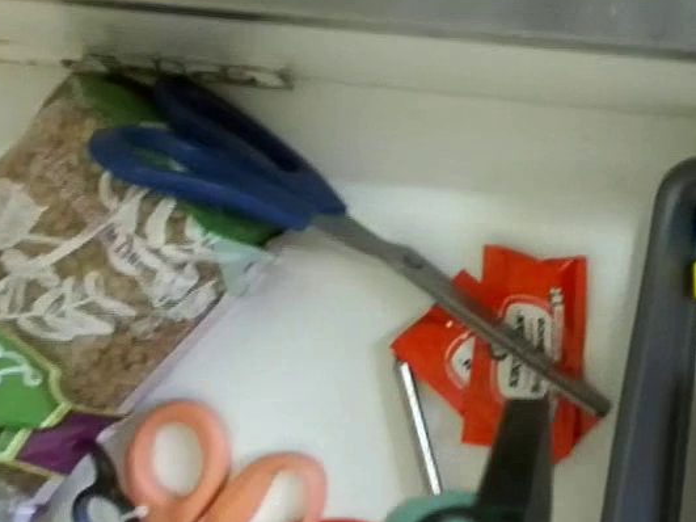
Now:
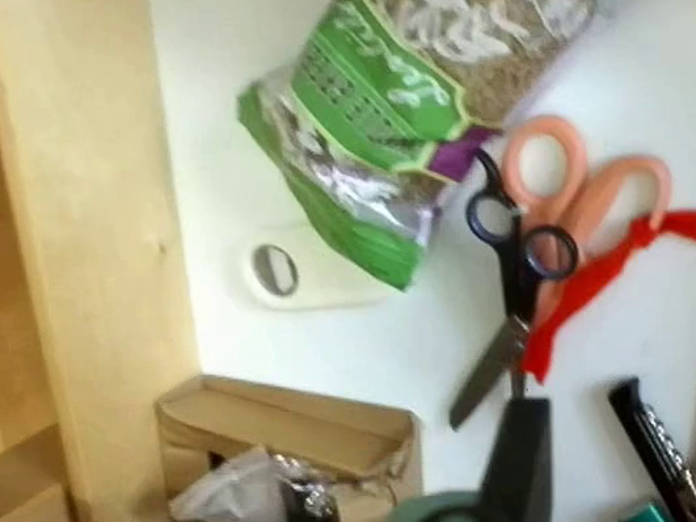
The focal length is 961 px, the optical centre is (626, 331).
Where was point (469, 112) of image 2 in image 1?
[70, 396]
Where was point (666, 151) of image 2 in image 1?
[319, 451]
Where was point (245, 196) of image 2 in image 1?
out of view
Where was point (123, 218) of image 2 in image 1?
out of view
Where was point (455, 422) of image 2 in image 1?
out of view
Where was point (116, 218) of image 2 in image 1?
out of view
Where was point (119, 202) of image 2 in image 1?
out of view
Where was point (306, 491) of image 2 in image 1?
out of view
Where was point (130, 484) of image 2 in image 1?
out of view
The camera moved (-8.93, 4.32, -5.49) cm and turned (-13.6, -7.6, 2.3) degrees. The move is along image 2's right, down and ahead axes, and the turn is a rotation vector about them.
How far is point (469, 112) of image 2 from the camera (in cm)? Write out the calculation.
Same point in image 1: (70, 396)
Lens distortion: small
Without the rotation = (70, 396) rotated by (13.6, 7.6, -2.3) degrees = (223, 188)
Shift in x = 223 − 469 = -246 px
Pixels from centre = 223 − 626 = -403 px
Depth = (focal length × move right − pixels from centre × move ahead) ÷ shift = (961 × (-8.93) − (-403) × (-5.49)) ÷ (-246) = (-8581.73 − 2212.47) ÷ (-246) = -10794.2 ÷ (-246) = 43.9 cm
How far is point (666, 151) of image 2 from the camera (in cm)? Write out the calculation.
Same point in image 1: (319, 451)
Lens distortion: small
Without the rotation = (319, 451) rotated by (13.6, 7.6, -2.3) degrees = (456, 231)
Shift in x = 456 − 666 = -210 px
Pixels from centre = 456 − 626 = -170 px
Depth = (focal length × move right − pixels from centre × move ahead) ÷ shift = (961 × (-8.93) − (-170) × (-5.49)) ÷ (-210) = (-8581.73 − 933.3) ÷ (-210) = -9515.03 ÷ (-210) = 45.3 cm
